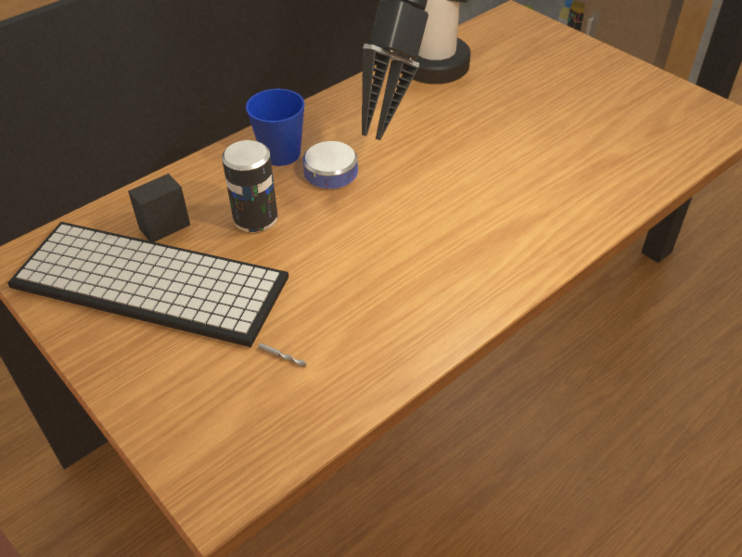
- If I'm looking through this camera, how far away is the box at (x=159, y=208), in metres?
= 1.11
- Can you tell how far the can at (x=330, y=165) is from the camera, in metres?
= 1.20
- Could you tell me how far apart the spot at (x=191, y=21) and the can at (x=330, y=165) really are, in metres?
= 0.51
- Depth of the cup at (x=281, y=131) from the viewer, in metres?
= 1.20
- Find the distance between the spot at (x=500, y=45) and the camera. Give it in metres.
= 1.51
